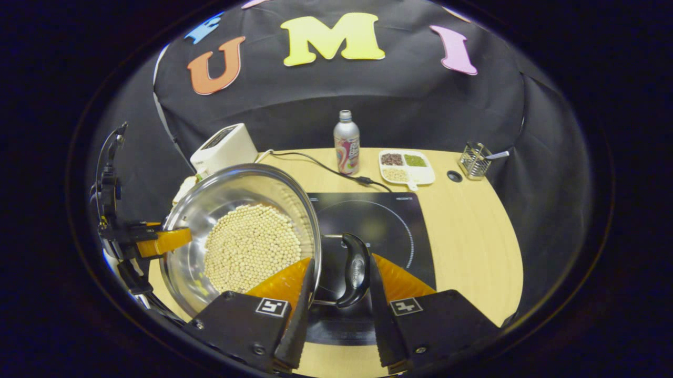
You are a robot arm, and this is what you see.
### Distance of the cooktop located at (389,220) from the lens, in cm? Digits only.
31.0

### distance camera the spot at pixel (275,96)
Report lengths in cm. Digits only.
52.1

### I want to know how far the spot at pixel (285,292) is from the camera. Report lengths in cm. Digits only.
8.9

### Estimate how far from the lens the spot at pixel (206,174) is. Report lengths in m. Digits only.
0.389

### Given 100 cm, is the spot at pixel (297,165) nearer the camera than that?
yes

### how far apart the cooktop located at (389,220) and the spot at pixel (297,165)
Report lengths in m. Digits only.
0.377

